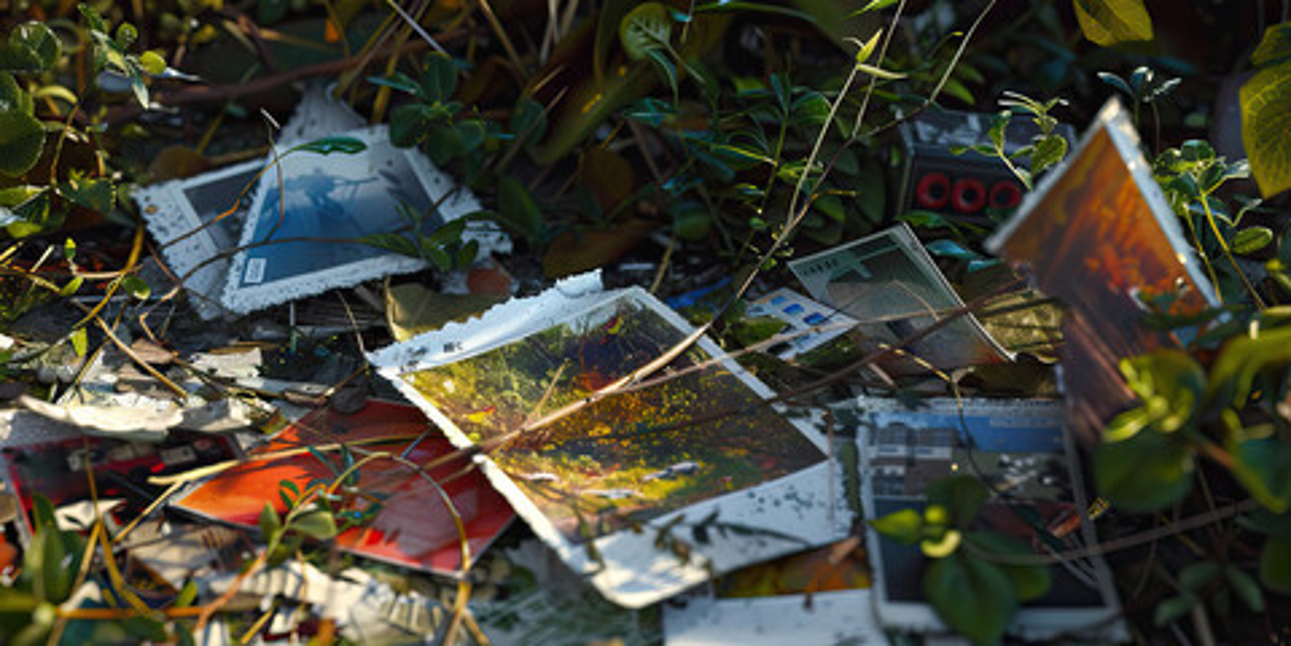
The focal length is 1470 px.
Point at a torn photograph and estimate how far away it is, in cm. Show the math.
Position in the image: (628, 445)
Opposite edges: (391, 348), (832, 536)
Span in the image = √((832 − 391)² + (536 − 348)²) = 479 px
Actual span ≈ 12.1 cm
Distance from the camera = focal length × actual span / span in the image = 1470 × 12.1 / 479 = 37.1 cm
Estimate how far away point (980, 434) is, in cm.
36.5
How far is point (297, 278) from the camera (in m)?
0.431
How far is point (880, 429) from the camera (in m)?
0.369
